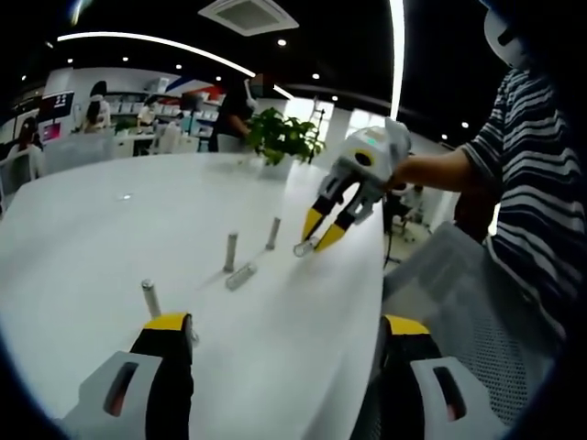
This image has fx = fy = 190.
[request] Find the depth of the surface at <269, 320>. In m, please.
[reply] around 0.200 m
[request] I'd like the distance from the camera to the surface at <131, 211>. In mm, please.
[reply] around 312 mm
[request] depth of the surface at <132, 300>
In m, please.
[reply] around 0.154 m
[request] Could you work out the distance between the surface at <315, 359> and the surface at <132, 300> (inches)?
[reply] around 8.3 in
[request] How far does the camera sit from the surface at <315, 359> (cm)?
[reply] around 16.4 cm
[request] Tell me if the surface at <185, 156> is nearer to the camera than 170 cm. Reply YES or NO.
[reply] YES
